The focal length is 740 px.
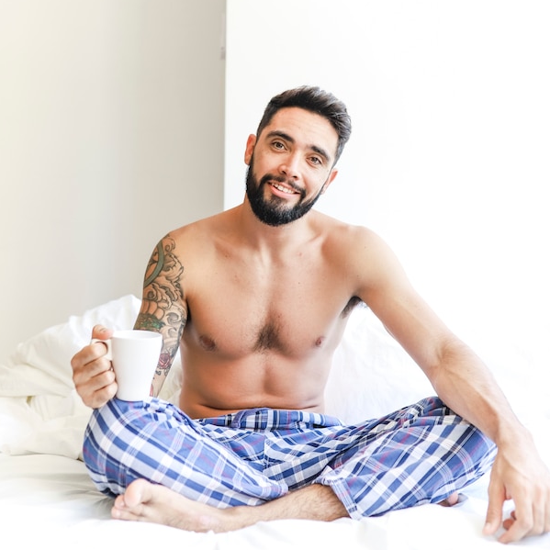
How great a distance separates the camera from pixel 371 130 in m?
2.11

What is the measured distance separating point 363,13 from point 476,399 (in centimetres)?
127

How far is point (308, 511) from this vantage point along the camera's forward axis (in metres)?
1.15

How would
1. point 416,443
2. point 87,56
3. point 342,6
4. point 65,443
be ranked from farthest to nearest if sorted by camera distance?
point 87,56, point 342,6, point 65,443, point 416,443

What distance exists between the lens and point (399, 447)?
1.20 m

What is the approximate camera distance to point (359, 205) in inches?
84.0

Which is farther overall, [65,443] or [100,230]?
[100,230]

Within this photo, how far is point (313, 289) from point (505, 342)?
0.53m

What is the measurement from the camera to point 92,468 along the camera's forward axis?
116 centimetres

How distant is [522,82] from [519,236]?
0.44m

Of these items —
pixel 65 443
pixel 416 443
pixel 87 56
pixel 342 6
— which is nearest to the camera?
pixel 416 443

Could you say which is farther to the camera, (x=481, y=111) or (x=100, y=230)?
(x=100, y=230)

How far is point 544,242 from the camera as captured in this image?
2130mm

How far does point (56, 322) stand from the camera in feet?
8.65

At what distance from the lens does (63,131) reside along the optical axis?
2540mm

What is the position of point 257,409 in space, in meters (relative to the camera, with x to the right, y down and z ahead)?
(-0.03, 0.27, 1.46)

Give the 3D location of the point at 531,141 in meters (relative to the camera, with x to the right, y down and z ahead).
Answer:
(0.73, -0.38, 2.11)

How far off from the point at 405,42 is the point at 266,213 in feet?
2.79

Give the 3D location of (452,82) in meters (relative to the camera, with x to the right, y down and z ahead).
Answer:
(0.50, -0.55, 2.10)

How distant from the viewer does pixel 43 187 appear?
8.38 ft

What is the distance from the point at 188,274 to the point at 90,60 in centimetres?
131

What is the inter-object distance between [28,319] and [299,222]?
1409mm

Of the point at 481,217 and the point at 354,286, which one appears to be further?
the point at 481,217
